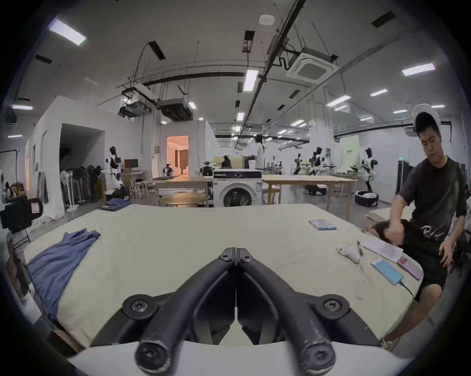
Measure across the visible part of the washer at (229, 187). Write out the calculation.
Real span ≈ 58.1 cm
Endpoints: (213, 187), (261, 187)
Span in the image = 261 - 213 = 48 px
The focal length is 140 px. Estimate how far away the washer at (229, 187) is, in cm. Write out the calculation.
Distance from the camera = focal length * real span / span in the image = 140 * 58.1 / 48 = 169.5 cm
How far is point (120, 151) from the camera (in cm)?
409.1
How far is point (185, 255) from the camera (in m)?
0.480
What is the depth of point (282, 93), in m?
6.600
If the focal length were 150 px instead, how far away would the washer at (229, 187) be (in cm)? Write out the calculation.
Distance from the camera = focal length * real span / span in the image = 150 * 58.1 / 48 = 181.6 cm
